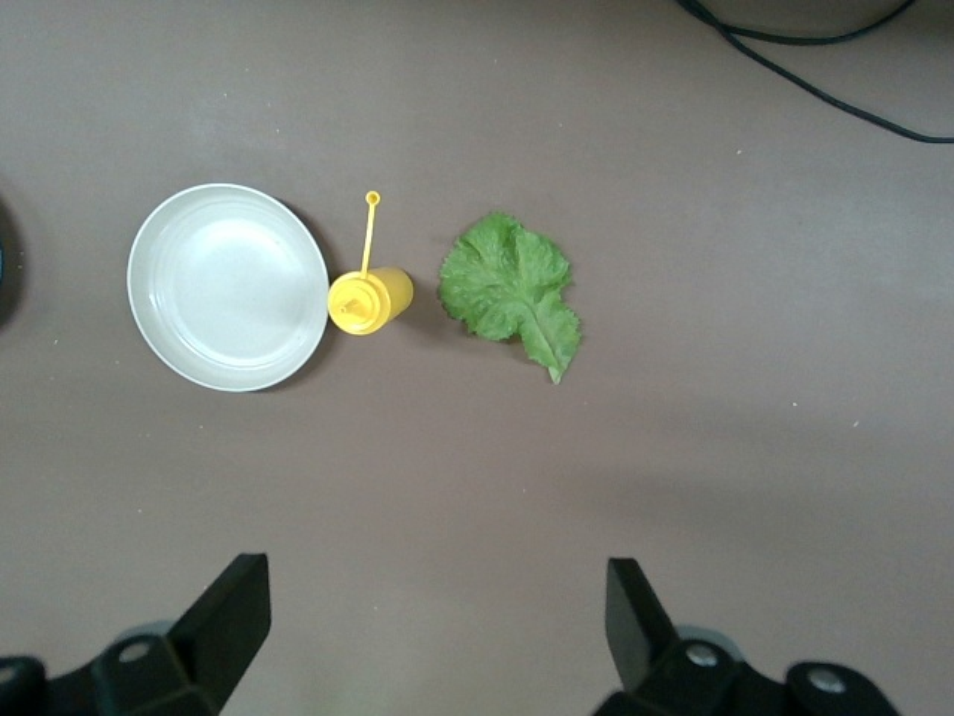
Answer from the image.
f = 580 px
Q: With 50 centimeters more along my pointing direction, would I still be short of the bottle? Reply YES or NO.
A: NO
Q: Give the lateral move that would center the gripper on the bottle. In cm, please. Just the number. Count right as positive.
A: -7
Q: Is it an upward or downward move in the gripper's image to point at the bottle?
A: up
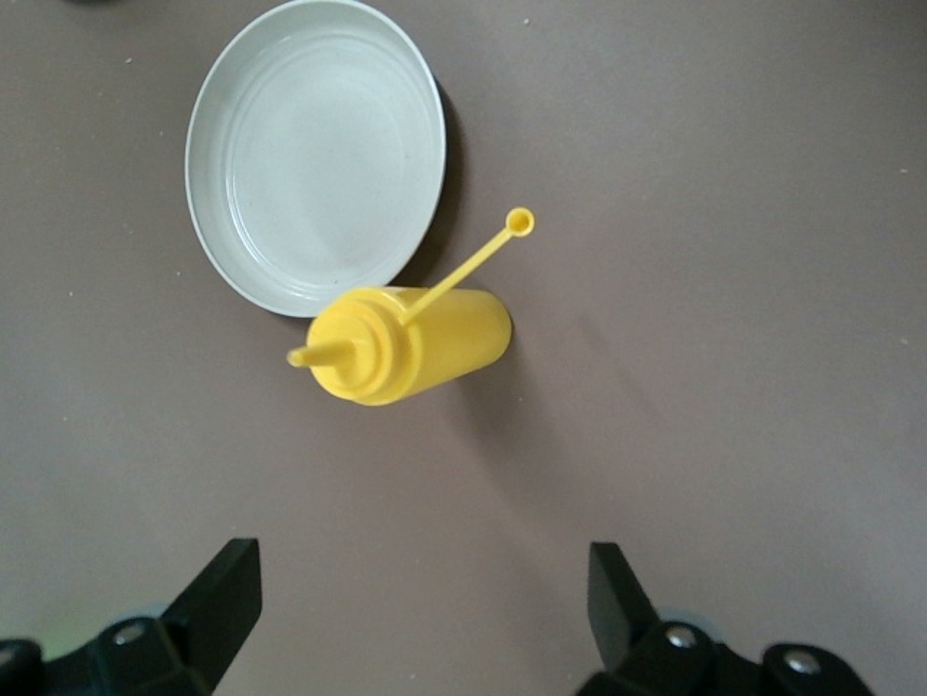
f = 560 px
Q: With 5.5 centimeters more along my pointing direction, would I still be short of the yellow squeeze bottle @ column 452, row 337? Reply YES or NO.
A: YES
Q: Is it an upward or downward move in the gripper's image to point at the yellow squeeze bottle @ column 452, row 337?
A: up
